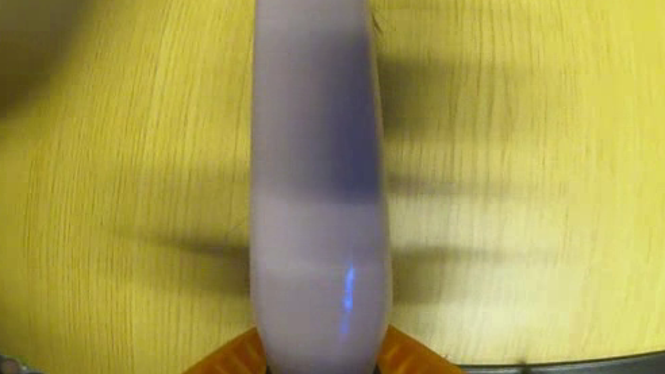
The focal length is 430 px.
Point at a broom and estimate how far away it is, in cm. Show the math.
Position in the image: (319, 177)
Opposite edges: (250, 293), (389, 293)
Size in pixels = 389 − 250 = 139 px
Actual size ≈ 3.4 cm
Depth = focal length × actual size / size in pixels = 430 × 3.4 / 139 = 10.5 cm
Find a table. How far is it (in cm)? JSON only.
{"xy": [594, 69], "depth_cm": 16.5}
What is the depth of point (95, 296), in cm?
20.3
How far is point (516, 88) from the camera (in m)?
0.172
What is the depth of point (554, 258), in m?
0.165
